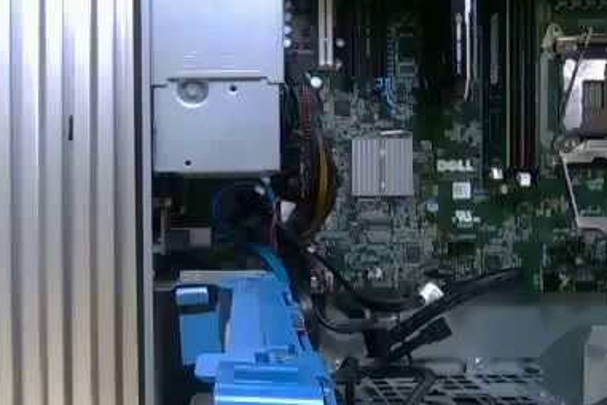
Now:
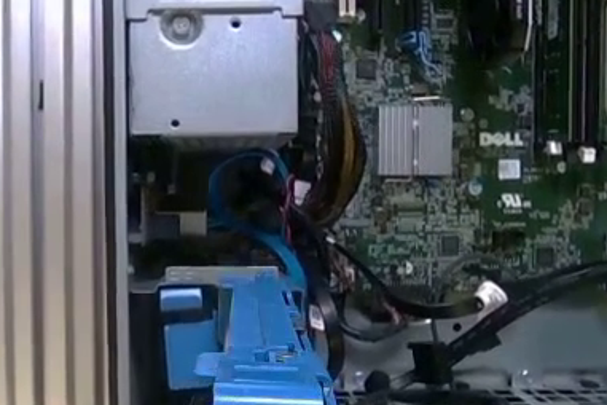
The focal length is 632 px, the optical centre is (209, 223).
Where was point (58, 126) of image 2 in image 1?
[85, 153]
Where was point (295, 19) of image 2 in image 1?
[277, 85]
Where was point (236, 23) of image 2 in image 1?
[233, 88]
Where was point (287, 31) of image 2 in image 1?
[271, 94]
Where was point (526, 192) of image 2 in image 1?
[476, 209]
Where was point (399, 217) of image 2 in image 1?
[370, 230]
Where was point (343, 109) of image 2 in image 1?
[319, 145]
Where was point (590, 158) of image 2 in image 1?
[526, 182]
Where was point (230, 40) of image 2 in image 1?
[229, 101]
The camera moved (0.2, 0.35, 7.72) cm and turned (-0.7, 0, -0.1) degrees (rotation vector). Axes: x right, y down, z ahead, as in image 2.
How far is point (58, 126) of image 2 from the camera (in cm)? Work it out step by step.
Same point in image 1: (85, 153)
Lens distortion: small
With the camera's turn undone = (85, 153) rotated by (0.7, 0, 0.1) degrees = (85, 145)
Parallax in x = 85 - 58 = 27 px
Pixels from centre = 85 - 209 = -124 px
Depth = (focal length * move right - pixels from centre * move ahead) / parallax = (632 * 0.2 - (-124) * 7.72) / 27 = (126.4 - (-957.28)) / 27 = 1083.68 / 27 = 40.1 cm
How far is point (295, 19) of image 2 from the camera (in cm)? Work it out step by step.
Same point in image 1: (277, 85)
Lens distortion: small
With the camera's turn undone = (277, 85) rotated by (0.7, 0, 0.1) degrees = (277, 77)
Parallax in y = 77 - 19 = 58 px
Pixels from centre = 77 - 223 = -146 px
Depth = (focal length * move down - pixels from centre * move ahead) / parallax = (632 * 0.35 - (-146) * 7.72) / 58 = (221.2 - (-1127.12)) / 58 = 1348.32 / 58 = 23.2 cm
